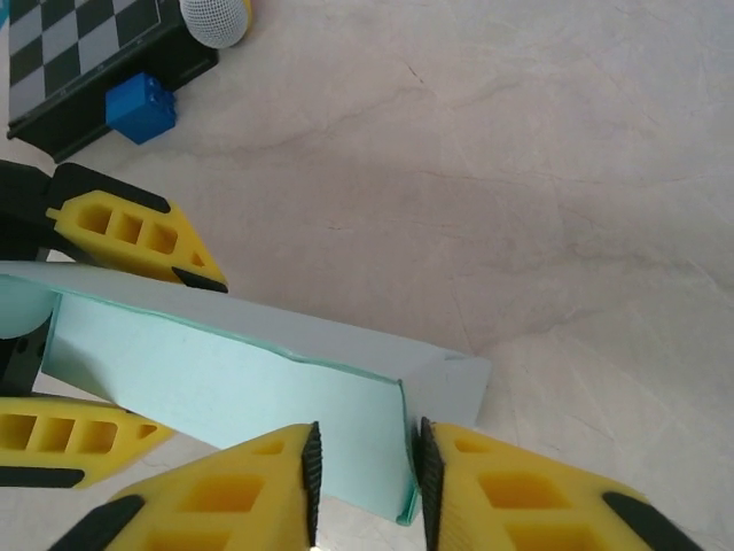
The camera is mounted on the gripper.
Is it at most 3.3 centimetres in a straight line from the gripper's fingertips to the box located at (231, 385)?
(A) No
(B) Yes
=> A
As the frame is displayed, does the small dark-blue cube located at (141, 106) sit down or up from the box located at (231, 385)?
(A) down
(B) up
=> B
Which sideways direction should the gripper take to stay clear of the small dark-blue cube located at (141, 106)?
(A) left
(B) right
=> B
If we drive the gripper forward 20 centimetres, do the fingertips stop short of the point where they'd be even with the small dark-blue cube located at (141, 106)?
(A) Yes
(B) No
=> A
